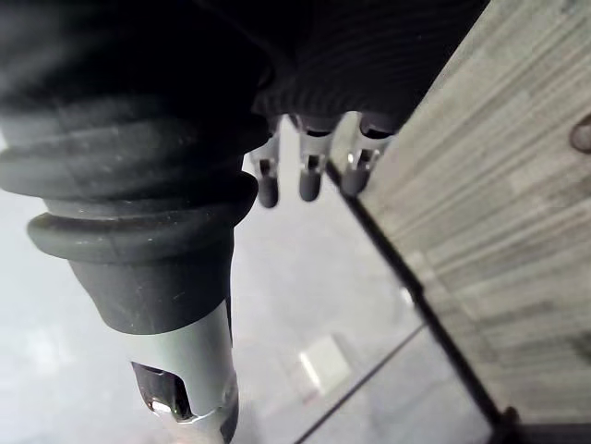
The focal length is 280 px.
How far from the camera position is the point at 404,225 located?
2.153ft

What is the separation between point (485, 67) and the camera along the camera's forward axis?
46.0 centimetres

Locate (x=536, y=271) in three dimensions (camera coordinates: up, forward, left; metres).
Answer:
(-0.068, 0.488, -0.443)

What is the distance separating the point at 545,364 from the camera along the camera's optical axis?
514 mm

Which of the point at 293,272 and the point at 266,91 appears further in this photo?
the point at 293,272

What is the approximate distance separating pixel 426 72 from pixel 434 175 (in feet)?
1.85

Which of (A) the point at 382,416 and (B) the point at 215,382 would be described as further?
(A) the point at 382,416

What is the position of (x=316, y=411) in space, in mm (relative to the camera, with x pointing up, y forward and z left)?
(-287, 447, -47)

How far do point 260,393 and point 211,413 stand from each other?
15.82 inches

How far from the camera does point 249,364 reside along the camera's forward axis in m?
0.43

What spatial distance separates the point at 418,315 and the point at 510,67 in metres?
0.50

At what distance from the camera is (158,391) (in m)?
0.07

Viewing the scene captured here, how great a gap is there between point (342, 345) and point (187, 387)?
0.50m

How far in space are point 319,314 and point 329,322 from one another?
23mm

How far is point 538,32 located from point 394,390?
2.088ft

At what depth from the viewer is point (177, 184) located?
1.87 inches

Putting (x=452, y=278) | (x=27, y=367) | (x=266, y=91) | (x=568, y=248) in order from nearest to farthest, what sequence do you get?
(x=266, y=91), (x=27, y=367), (x=568, y=248), (x=452, y=278)

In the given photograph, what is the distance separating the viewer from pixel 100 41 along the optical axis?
0.115 ft

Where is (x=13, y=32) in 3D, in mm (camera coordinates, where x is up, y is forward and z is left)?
(27, 36, 37)

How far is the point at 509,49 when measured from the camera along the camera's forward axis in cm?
43.0

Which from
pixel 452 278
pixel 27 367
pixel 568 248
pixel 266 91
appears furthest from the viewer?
pixel 452 278

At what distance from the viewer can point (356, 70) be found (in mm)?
74
